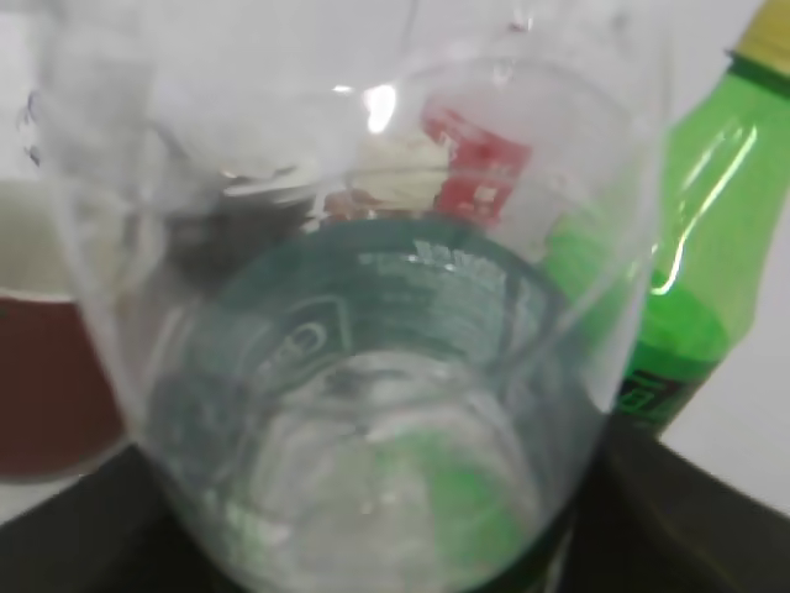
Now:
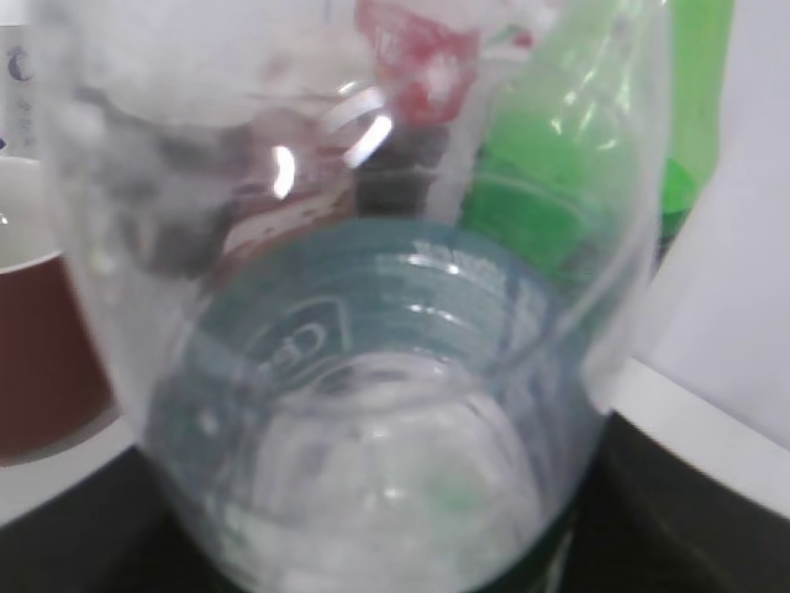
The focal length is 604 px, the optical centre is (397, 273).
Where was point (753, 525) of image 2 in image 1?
on the gripper
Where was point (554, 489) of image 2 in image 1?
on the gripper
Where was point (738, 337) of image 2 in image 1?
[743, 464]
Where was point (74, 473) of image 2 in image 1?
hidden
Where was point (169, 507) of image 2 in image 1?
on the gripper
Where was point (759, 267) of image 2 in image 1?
[770, 398]
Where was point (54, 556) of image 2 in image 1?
on the gripper
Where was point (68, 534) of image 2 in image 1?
on the gripper
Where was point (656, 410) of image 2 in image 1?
hidden
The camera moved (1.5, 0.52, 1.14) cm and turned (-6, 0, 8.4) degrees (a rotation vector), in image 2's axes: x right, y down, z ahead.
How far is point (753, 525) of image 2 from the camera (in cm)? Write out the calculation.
Same point in image 1: it moves with the camera, so can't triangulate
Estimated depth ≈ 6.5 cm
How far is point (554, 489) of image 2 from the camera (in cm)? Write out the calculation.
Same point in image 1: it moves with the camera, so can't triangulate
Estimated depth ≈ 9.1 cm
